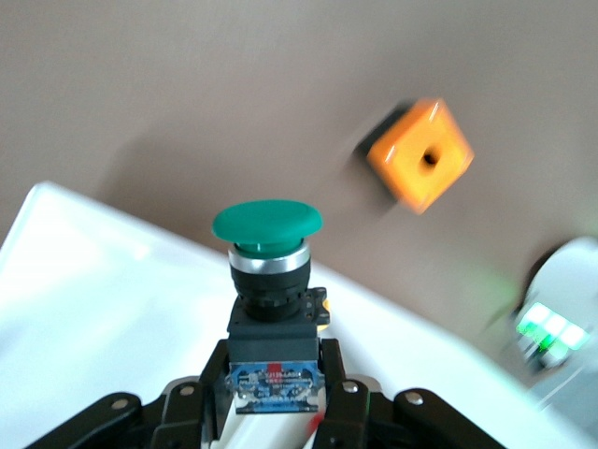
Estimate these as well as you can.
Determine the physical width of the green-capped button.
3.6 cm
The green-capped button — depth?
11.8 cm
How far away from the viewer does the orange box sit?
35.9 cm
